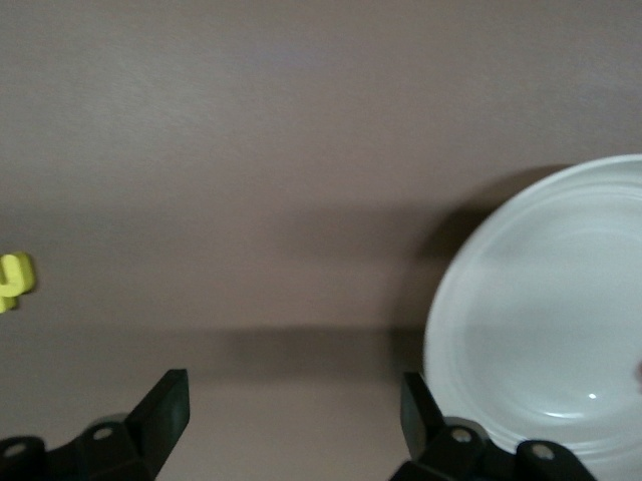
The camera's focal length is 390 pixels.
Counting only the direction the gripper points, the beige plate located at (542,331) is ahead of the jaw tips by 6 cm.
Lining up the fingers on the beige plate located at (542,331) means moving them 14 cm right and 0 cm up.
